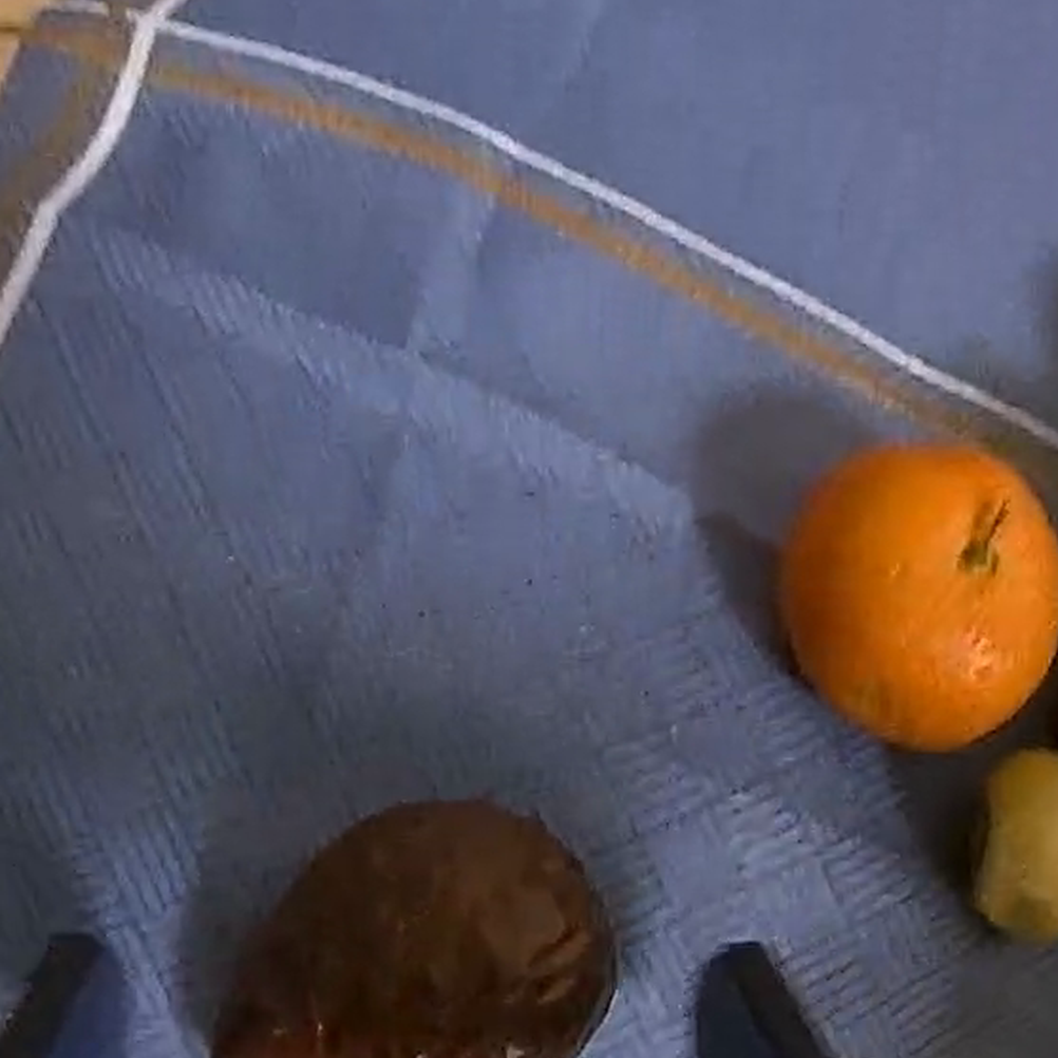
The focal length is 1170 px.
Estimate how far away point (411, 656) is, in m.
0.146
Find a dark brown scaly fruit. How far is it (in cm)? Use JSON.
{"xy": [415, 969], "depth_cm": 11.1}
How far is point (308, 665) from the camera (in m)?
0.144
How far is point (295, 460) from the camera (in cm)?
15.2
